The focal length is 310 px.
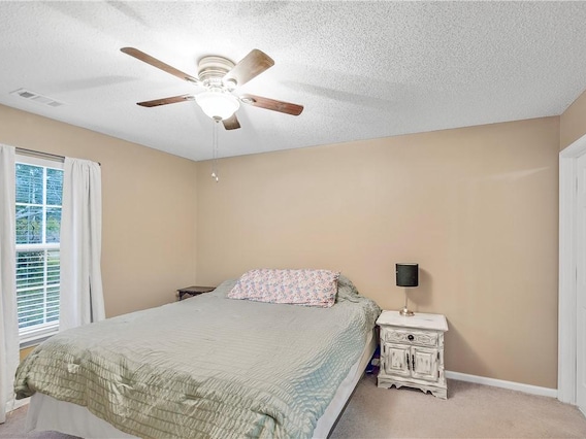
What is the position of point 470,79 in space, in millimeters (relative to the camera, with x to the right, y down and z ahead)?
(1205, -946, 2058)

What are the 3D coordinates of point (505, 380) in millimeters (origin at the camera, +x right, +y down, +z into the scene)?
(1953, 1486, 2792)

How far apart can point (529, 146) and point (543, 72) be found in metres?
1.03

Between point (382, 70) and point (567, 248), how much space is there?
220 cm

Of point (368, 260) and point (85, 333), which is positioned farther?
point (368, 260)

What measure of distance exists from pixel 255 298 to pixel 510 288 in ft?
8.24

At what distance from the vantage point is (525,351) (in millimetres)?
2728

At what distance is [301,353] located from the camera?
6.17 feet

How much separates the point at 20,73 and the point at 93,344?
1.84 m

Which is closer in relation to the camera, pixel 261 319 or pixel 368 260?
pixel 261 319

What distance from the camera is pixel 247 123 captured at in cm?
295

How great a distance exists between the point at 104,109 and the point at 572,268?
4155 mm

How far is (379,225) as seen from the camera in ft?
11.0

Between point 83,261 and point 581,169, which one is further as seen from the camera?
point 83,261

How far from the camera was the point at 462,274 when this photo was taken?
2984mm

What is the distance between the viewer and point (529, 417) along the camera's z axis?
7.62 ft

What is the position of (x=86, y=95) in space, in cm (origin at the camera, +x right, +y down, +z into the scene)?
(-158, -95, 239)

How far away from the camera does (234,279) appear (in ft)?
12.8

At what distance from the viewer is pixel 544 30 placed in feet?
5.03

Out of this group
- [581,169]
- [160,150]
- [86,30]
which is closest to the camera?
[86,30]

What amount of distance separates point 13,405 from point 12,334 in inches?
23.1

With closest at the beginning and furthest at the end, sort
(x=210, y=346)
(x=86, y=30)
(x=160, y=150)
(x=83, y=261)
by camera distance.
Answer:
(x=86, y=30) < (x=210, y=346) < (x=83, y=261) < (x=160, y=150)

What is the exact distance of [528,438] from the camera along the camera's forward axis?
209 cm
